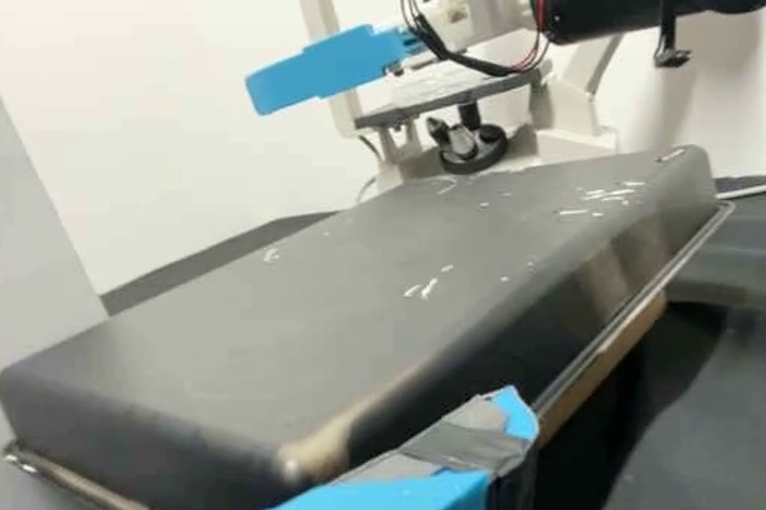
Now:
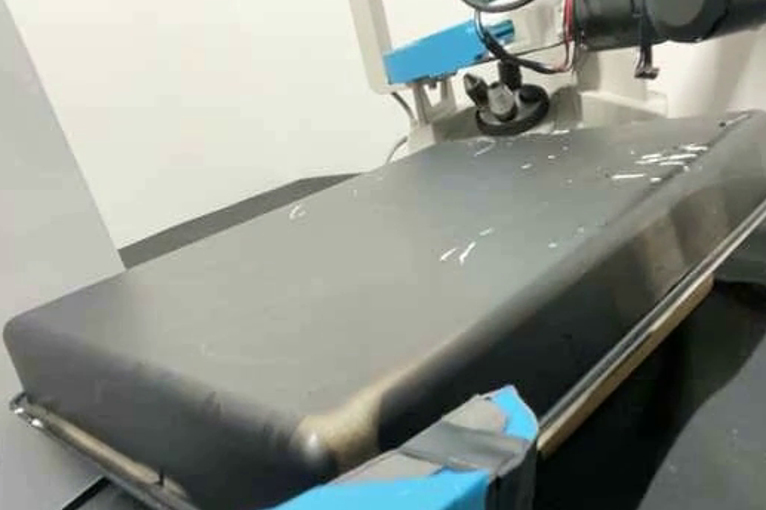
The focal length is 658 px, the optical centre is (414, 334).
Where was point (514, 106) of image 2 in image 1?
[475, 145]
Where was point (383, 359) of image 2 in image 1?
[353, 389]
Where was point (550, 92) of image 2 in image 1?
[508, 131]
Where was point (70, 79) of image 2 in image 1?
[44, 133]
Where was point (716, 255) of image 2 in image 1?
[659, 278]
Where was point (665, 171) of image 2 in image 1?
[607, 206]
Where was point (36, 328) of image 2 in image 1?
[25, 377]
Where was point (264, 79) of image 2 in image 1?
[235, 125]
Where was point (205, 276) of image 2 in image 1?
[186, 320]
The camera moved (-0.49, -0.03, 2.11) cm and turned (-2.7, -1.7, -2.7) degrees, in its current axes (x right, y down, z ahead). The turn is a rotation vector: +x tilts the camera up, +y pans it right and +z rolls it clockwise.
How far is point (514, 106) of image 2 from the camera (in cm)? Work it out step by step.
In image 1: (475, 145)
Lens distortion: small
Without the rotation = (475, 145) rotated by (2.7, 1.7, 2.7) degrees = (506, 114)
Disparity in x = 506 - 514 = -8 px, too small to triangulate
Depth ≈ 58.5 cm
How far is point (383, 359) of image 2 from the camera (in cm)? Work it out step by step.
In image 1: (353, 389)
Lens distortion: small
Without the rotation = (353, 389) rotated by (2.7, 1.7, 2.7) degrees = (371, 355)
Disparity in x = 371 - 383 = -12 px
Pixels from centre = 371 - 414 = -43 px
Depth = (focal length · move right - pixels from centre · move ahead) / disparity = (658 · (-0.49) - (-43) · 2.11) / (-12) = (-322.42 - (-90.73)) / (-12) = -231.69 / (-12) = 19.3 cm
